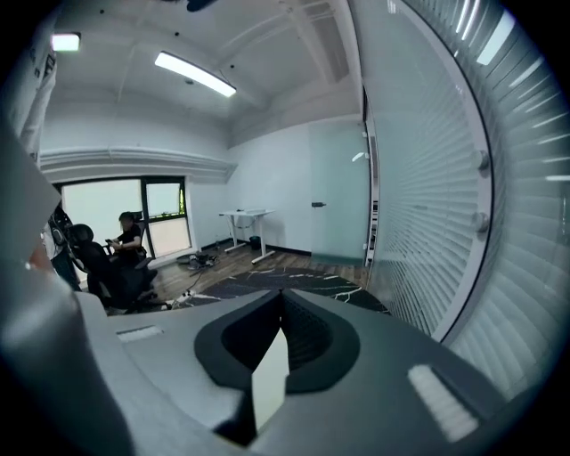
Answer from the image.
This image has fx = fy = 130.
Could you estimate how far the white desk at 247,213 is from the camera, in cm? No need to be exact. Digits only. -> 213
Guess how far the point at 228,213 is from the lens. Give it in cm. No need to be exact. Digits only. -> 257
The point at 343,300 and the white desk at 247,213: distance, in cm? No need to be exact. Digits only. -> 191
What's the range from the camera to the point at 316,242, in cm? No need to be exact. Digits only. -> 231
